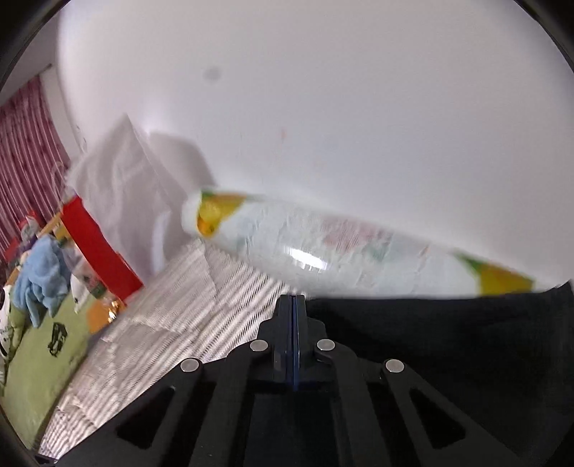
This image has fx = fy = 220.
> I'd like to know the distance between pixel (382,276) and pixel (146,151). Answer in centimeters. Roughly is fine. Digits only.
26
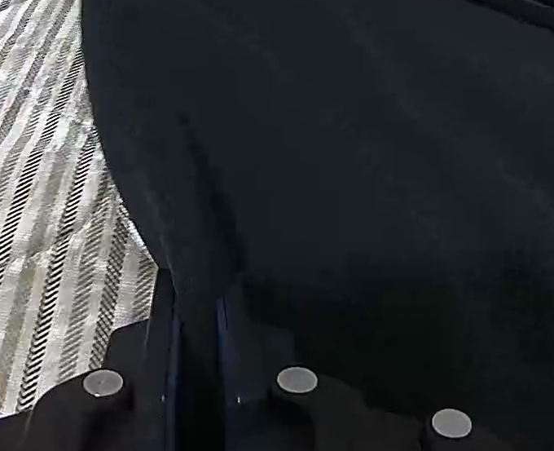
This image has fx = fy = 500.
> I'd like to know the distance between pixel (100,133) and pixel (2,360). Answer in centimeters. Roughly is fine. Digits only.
7
